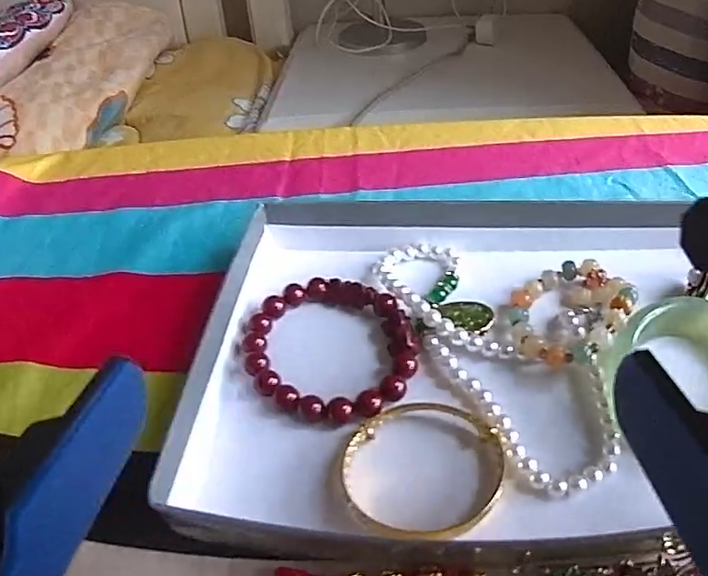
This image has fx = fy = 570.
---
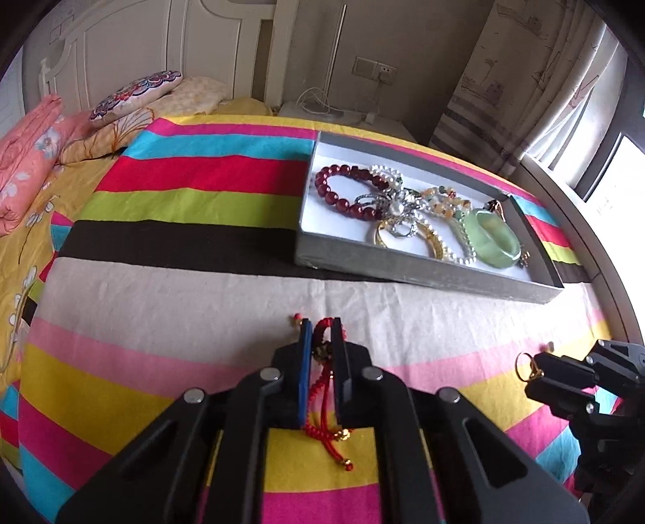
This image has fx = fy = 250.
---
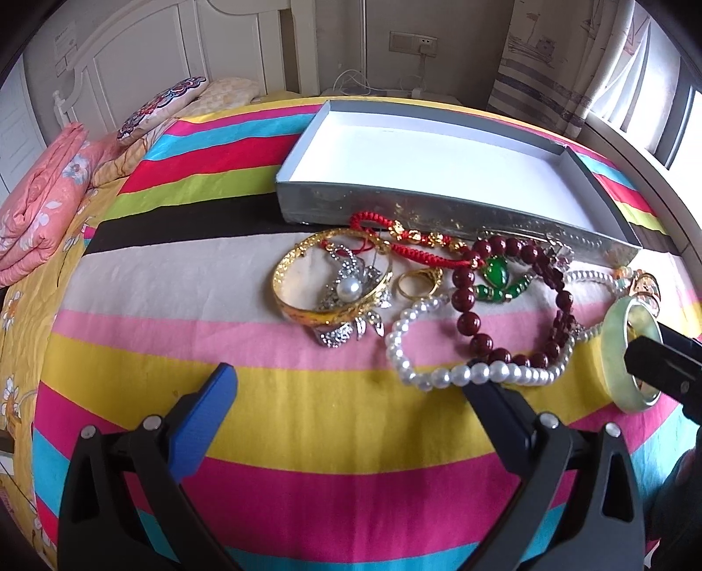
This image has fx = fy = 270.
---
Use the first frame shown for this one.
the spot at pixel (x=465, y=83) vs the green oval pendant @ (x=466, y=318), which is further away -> spot at pixel (x=465, y=83)
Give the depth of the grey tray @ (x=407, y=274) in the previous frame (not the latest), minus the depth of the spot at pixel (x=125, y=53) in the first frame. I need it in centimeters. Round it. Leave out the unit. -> -66
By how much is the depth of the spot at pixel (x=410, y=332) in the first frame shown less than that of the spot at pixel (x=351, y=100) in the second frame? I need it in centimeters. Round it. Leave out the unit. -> 61
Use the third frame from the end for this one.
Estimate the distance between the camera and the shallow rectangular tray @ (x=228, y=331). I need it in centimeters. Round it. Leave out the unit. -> 25
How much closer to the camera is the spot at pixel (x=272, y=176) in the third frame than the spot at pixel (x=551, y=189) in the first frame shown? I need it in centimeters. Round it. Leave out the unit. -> 13
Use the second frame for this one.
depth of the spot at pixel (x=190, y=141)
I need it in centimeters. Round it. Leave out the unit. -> 26
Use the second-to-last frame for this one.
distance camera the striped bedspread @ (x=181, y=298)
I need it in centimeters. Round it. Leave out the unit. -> 14
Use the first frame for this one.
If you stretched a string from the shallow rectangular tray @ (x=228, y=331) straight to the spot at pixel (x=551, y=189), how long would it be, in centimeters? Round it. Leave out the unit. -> 21
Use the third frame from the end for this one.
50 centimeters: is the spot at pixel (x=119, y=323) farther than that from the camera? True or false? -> False
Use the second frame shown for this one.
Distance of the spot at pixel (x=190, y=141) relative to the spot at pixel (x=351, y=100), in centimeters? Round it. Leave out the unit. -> 85
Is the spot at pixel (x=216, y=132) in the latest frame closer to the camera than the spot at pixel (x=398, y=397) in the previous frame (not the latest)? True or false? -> False
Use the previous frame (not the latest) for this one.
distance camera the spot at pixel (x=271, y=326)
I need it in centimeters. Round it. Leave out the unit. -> 14
